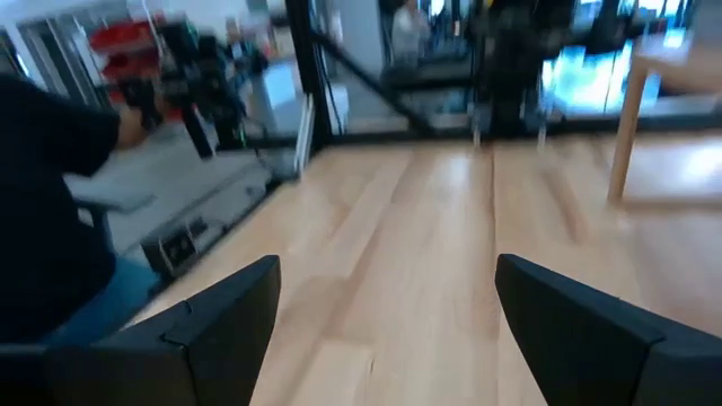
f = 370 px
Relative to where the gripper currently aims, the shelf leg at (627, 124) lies 26.9 cm right and 0.1 cm up.
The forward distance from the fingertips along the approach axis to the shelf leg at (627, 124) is 28.6 cm.
